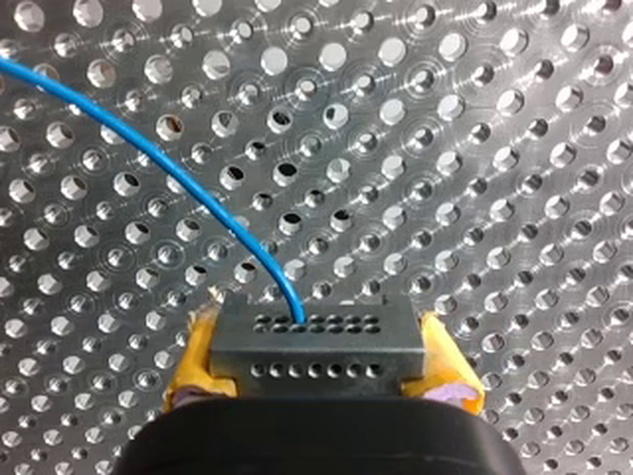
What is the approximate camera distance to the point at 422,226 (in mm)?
231

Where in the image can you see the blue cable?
(131, 133)

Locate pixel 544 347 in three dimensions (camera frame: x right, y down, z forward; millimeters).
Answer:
(97, 47, 254)

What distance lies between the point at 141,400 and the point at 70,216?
0.091 m

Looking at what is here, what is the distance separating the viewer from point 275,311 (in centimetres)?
12.5

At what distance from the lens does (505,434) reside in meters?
0.274

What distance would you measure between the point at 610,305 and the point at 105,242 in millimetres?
205

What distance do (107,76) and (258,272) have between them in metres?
0.091

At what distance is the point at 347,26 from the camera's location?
20.1 cm

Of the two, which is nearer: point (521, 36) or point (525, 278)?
point (521, 36)

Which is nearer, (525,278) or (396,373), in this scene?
(396,373)

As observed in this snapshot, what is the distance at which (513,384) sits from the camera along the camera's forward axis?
261 mm

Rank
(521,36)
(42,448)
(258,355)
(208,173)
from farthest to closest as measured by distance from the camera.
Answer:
(42,448) → (208,173) → (521,36) → (258,355)

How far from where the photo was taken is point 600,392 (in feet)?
0.863

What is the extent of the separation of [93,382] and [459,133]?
188mm

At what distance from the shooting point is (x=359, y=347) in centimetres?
11.3

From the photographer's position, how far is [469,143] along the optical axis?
217 mm

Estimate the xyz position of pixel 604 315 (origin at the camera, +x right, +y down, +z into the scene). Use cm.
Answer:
(11.8, 3.2, 24.7)

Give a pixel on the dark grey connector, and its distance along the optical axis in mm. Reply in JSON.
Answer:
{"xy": [317, 347], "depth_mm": 113}
